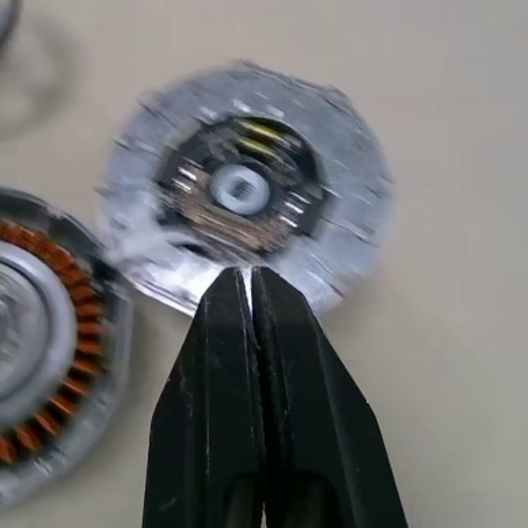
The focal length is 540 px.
- the lid width (real): 9 cm
